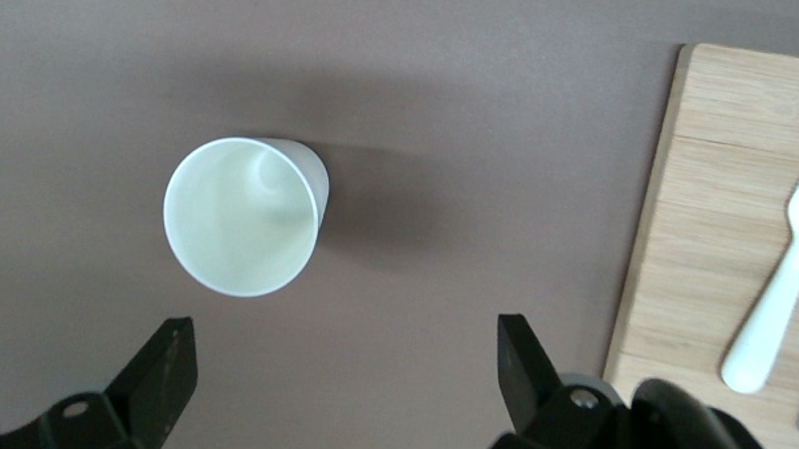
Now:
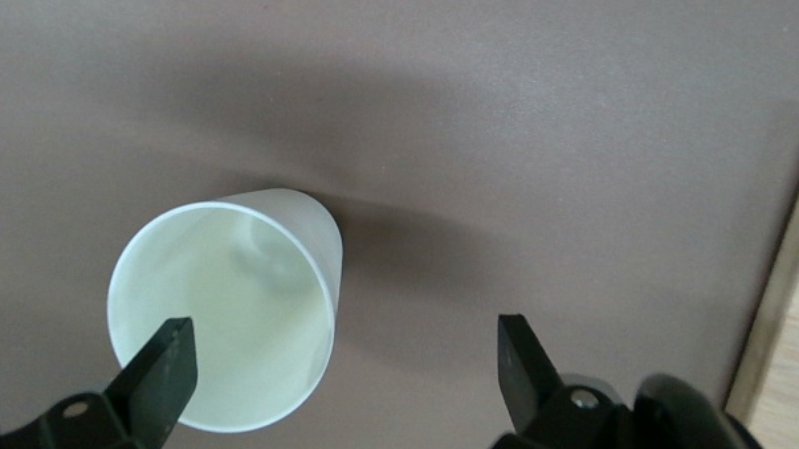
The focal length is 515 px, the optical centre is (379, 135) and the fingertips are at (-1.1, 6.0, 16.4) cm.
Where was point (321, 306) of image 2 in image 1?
[312, 224]
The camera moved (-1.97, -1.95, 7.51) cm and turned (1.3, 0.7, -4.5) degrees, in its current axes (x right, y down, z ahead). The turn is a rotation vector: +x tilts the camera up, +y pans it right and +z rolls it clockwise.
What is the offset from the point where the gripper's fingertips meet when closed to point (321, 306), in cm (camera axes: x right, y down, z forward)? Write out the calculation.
Match in image 1: (312, 224)
Lens distortion: small
Corrected for the turn = (312, 224) rotated by (-1.3, -0.7, 4.5) degrees = (298, 230)
Shift in y = 230 - 306 = -76 px
Pixels from centre = 230 - 135 = 95 px
Depth = (focal length * move down - pixels from centre * move ahead) / shift = (515 * (-1.95) - 95 * 7.51) / (-76) = (-1004.25 - 713.45) / (-76) = -1717.7 / (-76) = 22.6 cm
Right of the camera = (x - centre x) * depth / focal length = (321 - 379) * 22.6 / 515 = -2.5 cm
Down from the camera = (y - centre y) * depth / focal length = (306 - 135) * 22.6 / 515 = 7.5 cm
Offset = (right, down, depth) - fingertips = (-2.5, 7.5, 22.6) - (-1.1, 6.0, 16.4) = (-1.4, 1.5, 6.2) cm
Is that point where the fingertips would close? no
